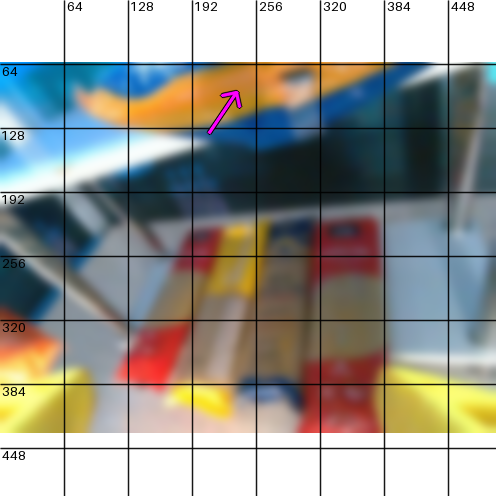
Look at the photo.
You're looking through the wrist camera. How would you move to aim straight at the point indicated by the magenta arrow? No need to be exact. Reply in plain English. Shift it 0 cm right and 8 cm up.
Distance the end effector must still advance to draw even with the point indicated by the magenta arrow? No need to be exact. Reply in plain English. 8 cm along the approach axis.
